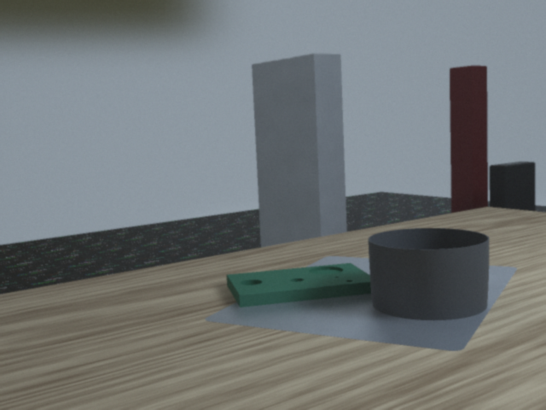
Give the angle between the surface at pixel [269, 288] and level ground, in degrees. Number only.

1

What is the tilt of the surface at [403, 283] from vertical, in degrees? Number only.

2

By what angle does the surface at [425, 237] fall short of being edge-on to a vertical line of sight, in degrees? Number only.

1

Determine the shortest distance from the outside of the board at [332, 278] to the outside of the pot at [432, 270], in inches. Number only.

0.3

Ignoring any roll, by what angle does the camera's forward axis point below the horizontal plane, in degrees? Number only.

7

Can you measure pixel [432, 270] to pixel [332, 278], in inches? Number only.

6.3

